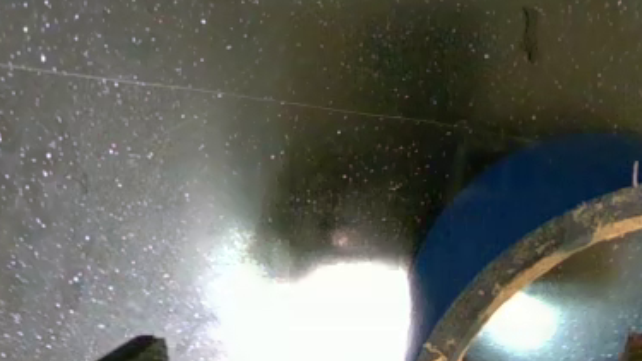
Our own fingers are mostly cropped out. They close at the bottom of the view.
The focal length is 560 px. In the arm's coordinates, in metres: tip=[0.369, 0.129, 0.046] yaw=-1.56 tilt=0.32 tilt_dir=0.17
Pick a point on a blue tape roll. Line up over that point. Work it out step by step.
Blue tape roll: pixel (535, 211)
Where the gripper would land: (397, 344)
Gap right in the image ≈ 0.021 m
Gap up in the image ≈ 0.026 m
Image right, in the arm's axes = (cos(yaw), sin(yaw)) = (cos(-1.56), sin(-1.56)) = (0.011, -1.000)
Image up, in the arm's axes = (-sin(yaw), cos(yaw)) = (1.000, 0.011)
Move = gap right × image right + gap up × image up = 0.021 × (0.011, -1.000) + 0.026 × (1.000, 0.011) = (0.026, -0.021) m
New position = tip + move = (0.369, 0.129) + (0.026, -0.021) = (0.395, 0.108) m
Distance to move = √(0.026² + (-0.021)²) = 0.033 m
Lined up to begin with (within 0.02 m)? 0.033 ≥ 0.02, so no
